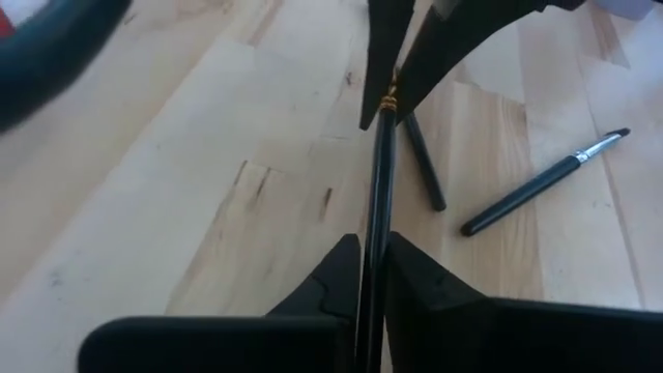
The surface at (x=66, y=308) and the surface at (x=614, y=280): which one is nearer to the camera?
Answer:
The surface at (x=66, y=308)
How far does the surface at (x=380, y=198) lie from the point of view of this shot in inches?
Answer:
4.1 in
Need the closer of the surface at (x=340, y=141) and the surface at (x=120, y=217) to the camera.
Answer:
The surface at (x=120, y=217)
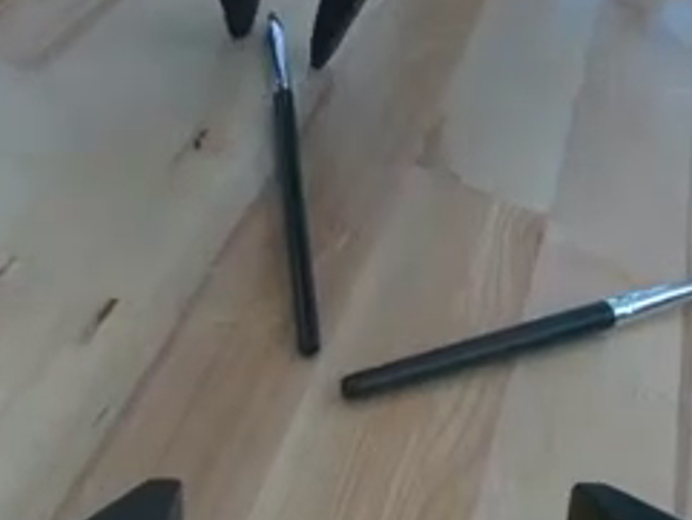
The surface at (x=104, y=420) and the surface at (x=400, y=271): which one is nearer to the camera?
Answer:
The surface at (x=104, y=420)
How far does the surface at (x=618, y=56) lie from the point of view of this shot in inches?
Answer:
15.1 in
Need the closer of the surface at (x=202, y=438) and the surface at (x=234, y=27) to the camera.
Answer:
The surface at (x=202, y=438)
